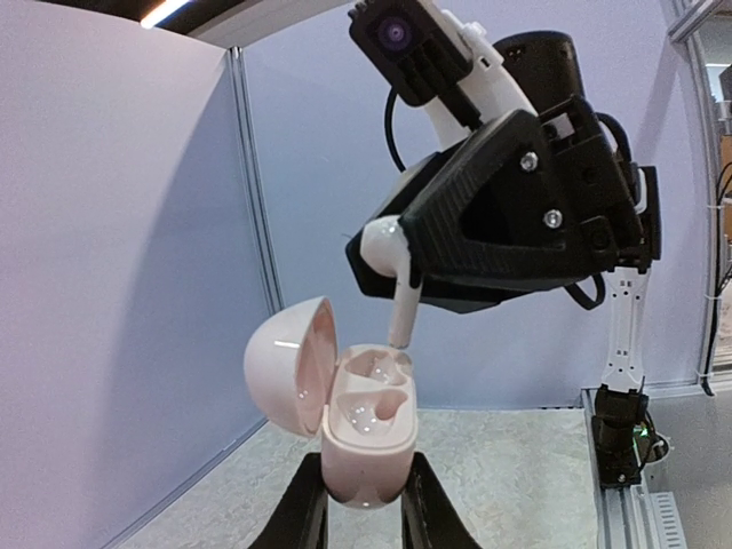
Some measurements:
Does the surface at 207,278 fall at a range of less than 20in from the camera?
No.
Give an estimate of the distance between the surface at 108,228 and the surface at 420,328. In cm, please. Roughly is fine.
67cm.
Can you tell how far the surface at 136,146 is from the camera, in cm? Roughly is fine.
63cm.
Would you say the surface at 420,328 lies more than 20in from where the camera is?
Yes.
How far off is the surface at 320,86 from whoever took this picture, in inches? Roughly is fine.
33in.
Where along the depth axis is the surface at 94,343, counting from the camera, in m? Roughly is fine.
0.54m.
